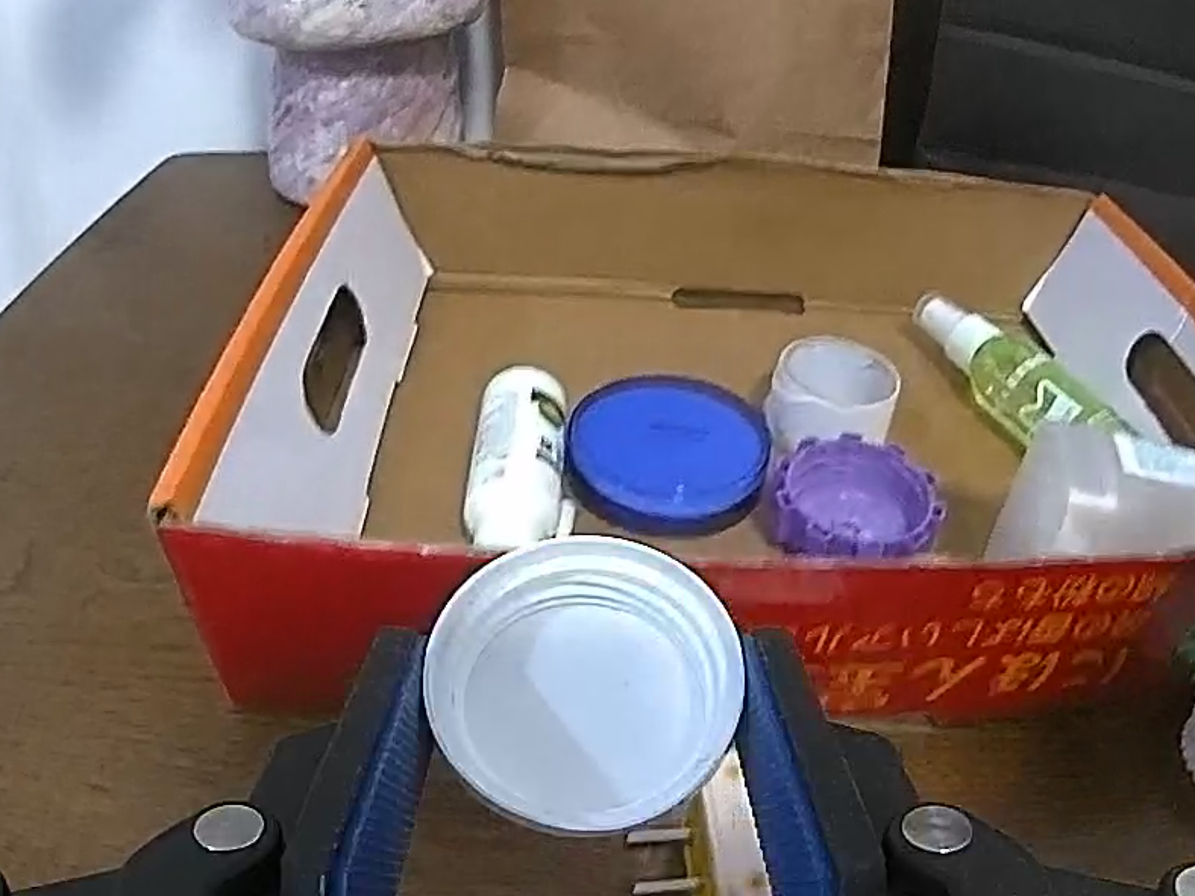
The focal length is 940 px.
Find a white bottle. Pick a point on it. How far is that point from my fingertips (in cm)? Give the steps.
Where the fingertips would meet: at (578, 652), depth ≈ 13.1 cm
White bottle: at (516, 457), depth ≈ 26.9 cm
Forward = object depth − fingertip depth = 26.9 − 13.1 = 13.8 cm
Right of the fingertips ≈ -1.8 cm
Down from the fingertips ≈ -2.1 cm
Straight-line distance = √(forward² + right² + down²) = √(13.8² + (-1.8)² + (-2.1)²) = 14.1 cm
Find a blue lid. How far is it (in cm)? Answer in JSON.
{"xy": [668, 452], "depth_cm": 29.2}
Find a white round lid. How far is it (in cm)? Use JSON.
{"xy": [584, 684], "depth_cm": 10.8}
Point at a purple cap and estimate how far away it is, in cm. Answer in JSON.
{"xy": [854, 494], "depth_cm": 27.4}
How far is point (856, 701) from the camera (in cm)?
21.8
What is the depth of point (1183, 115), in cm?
38.0
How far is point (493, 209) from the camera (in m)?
0.379
